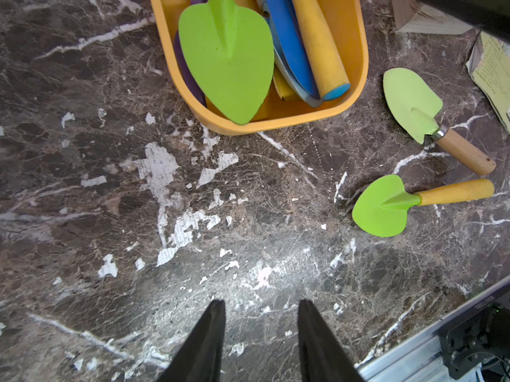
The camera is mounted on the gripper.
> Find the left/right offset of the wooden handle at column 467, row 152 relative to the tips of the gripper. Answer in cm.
right: 27.6 cm
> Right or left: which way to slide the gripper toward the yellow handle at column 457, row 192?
right
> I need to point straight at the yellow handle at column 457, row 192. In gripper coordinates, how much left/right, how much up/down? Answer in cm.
right: 25.6 cm and down: 4.1 cm
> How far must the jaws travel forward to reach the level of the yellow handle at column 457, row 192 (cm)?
18.6 cm
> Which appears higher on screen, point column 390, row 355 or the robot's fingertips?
the robot's fingertips
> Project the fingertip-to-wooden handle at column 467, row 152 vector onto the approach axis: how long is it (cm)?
21.4 cm
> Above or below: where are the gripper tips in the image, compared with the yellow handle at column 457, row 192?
below
